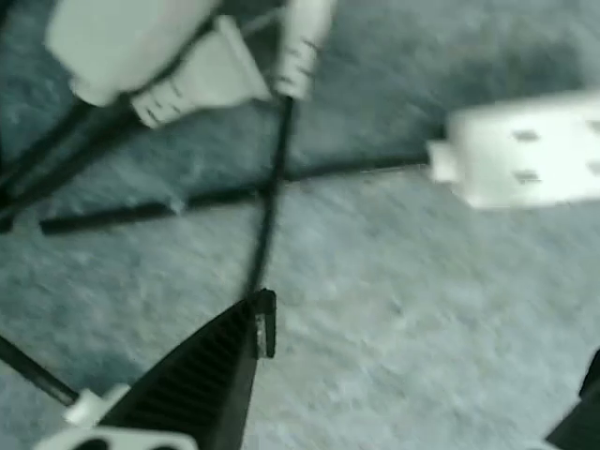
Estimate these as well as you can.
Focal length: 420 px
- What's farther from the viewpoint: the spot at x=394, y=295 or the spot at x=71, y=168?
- The spot at x=394, y=295.
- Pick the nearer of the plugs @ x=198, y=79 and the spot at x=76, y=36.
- The spot at x=76, y=36.
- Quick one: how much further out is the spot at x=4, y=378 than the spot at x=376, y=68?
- 0.025 metres.
